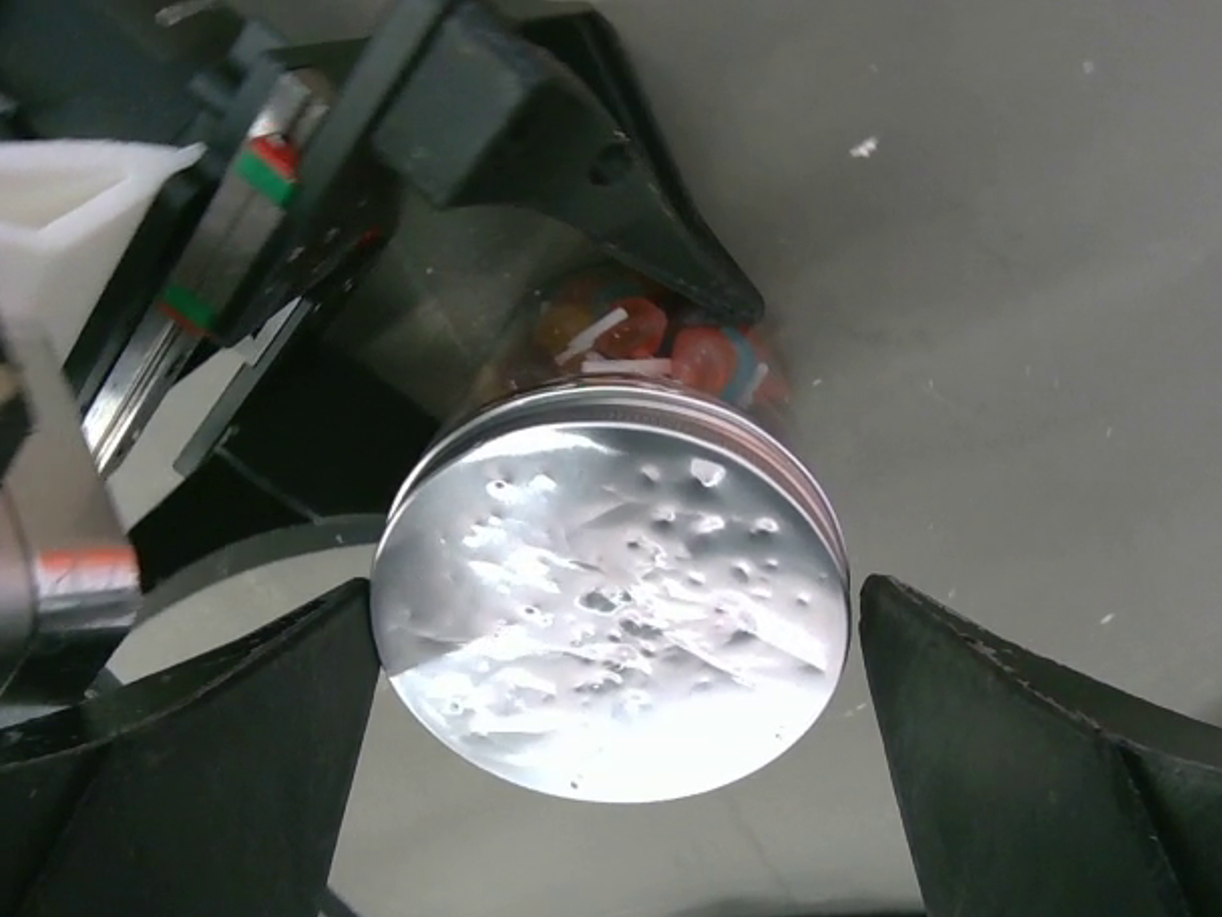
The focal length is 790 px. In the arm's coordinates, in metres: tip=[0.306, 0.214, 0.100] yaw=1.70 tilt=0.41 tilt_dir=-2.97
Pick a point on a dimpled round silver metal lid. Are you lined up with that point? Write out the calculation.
Dimpled round silver metal lid: pixel (609, 602)
Spot straight below the gripper: (623, 594)
Error right in the image: about -0.001 m
Error up in the image: about 0.006 m
Image right, in the arm's axes = (cos(yaw), sin(yaw)) = (cos(1.70), sin(1.70)) = (-0.129, 0.992)
Image up, in the arm's axes = (-sin(yaw), cos(yaw)) = (-0.992, -0.129)
Move = error right * image right + error up * image up = -0.001 * (-0.129, 0.992) + 0.006 * (-0.992, -0.129) = (-0.006, -0.002) m
Goal = tip + move = (0.306, 0.214) + (-0.006, -0.002) = (0.300, 0.212) m
Length of the move = sqrt((-0.006)^2 + (-0.002)^2) = 0.006 m
Lined up (within 0.02 m)? 0.006 < 0.02, so yes
